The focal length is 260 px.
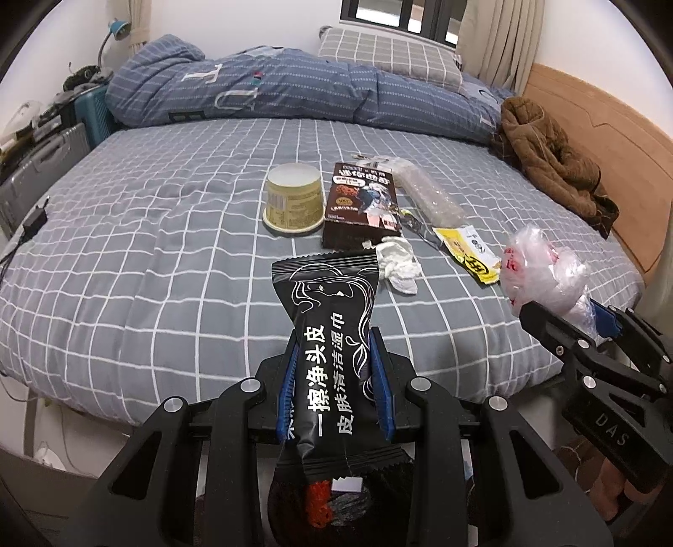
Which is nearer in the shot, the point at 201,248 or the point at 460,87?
the point at 201,248

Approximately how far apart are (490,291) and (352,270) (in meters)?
0.241

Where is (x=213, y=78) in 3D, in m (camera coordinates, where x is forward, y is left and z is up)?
(0.608, 0.404, 0.662)

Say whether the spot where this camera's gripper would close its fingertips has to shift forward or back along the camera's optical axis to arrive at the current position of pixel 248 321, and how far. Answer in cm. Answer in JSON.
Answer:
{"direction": "forward", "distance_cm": 9.4}

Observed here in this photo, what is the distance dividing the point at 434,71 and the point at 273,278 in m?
1.091

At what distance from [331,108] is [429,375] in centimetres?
82.2

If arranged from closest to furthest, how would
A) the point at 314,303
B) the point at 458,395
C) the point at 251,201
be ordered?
the point at 314,303, the point at 458,395, the point at 251,201

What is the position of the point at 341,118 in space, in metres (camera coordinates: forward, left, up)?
(0.762, -0.025, 0.534)

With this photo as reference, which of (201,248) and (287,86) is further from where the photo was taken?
(287,86)

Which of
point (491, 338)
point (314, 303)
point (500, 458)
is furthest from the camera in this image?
point (491, 338)

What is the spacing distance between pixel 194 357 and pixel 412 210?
0.362 m

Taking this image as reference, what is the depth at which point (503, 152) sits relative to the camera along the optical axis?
31.21 inches

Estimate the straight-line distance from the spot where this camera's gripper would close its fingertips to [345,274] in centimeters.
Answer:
3.7

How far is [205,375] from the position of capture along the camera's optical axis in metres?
0.191

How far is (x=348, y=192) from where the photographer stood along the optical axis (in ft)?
1.044

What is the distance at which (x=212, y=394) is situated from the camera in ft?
0.611

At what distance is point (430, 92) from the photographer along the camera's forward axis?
2.339ft

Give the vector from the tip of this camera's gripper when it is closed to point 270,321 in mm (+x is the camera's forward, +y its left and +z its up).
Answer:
(98, 57, -6)

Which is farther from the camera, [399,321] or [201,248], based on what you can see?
[201,248]

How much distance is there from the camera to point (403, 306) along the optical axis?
253 mm

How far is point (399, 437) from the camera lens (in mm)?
62

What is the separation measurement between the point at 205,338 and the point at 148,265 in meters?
0.134

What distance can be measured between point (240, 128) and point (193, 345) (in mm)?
690

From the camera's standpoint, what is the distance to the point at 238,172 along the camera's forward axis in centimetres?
42.3

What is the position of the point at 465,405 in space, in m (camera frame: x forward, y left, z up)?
(0.069, -0.043, -0.042)

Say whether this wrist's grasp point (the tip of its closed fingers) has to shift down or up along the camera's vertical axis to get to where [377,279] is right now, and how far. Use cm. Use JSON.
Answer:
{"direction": "up", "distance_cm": 3.3}

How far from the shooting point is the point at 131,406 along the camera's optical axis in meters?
0.172
